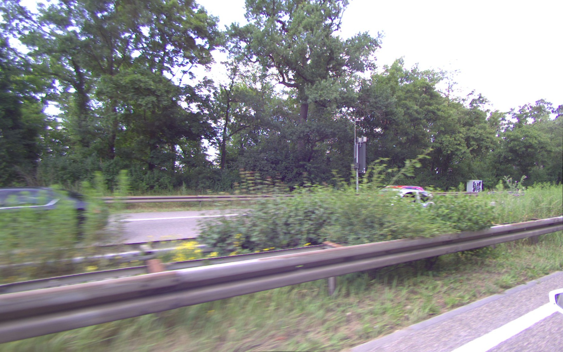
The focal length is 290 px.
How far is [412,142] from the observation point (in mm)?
30827

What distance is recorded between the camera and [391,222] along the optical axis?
3.93 meters

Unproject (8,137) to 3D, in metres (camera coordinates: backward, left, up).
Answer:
(-14.98, 14.26, 2.04)

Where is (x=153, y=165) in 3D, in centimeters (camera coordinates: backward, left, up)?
(-2096, 945, 91)

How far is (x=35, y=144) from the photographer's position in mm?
17700

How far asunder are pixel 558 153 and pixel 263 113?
50721mm

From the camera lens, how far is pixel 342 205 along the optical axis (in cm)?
418

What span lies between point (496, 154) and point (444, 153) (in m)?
16.2

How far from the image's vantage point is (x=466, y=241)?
4534 millimetres

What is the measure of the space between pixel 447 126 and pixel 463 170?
9.54 metres

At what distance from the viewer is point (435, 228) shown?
381 centimetres

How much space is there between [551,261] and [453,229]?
8.49ft

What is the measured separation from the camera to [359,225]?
389cm

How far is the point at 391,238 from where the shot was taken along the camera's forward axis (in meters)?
3.91

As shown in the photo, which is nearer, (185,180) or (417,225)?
(417,225)

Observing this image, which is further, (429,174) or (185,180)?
(429,174)

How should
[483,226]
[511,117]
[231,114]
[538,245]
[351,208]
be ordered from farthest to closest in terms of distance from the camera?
[511,117], [231,114], [538,245], [483,226], [351,208]

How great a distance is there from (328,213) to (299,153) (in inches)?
721

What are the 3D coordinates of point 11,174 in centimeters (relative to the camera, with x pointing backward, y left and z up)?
(-1517, 1431, 21)

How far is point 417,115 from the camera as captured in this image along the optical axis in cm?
2768

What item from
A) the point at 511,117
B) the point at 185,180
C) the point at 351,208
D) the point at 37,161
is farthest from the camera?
the point at 511,117

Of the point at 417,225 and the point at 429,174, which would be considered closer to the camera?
the point at 417,225

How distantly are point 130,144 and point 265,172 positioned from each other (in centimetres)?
1020
